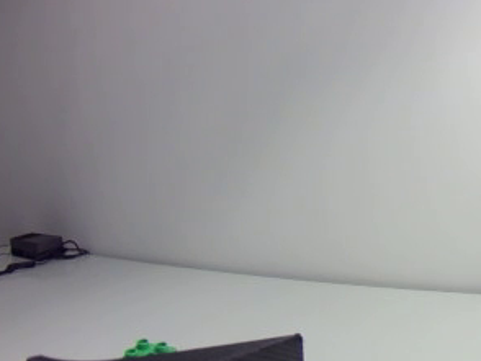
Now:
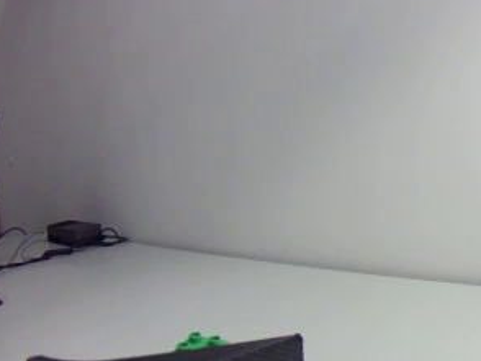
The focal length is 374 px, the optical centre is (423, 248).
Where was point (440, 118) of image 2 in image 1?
[395, 125]
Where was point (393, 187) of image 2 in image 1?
[349, 194]
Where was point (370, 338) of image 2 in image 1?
[328, 345]
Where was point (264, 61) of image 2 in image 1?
[222, 70]
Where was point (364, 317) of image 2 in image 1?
[322, 325]
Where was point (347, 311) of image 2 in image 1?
[306, 319]
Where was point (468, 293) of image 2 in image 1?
[426, 298]
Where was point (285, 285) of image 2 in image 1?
[245, 294]
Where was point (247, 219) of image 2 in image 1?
[207, 230]
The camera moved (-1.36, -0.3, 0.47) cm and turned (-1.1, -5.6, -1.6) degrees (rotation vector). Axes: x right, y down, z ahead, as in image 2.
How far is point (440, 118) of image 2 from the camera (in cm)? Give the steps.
Same point in image 1: (395, 125)
Lens distortion: too large to triangulate
Estimated depth ~ 72.8 cm
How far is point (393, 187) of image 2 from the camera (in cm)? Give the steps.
Same point in image 1: (349, 194)
Lens distortion: small
With the camera's turn undone = (349, 194) rotated by (1.1, 5.6, 1.6) degrees = (388, 186)
Parallax in x = 388 - 393 = -5 px, too small to triangulate
Estimated depth ~ 77.2 cm
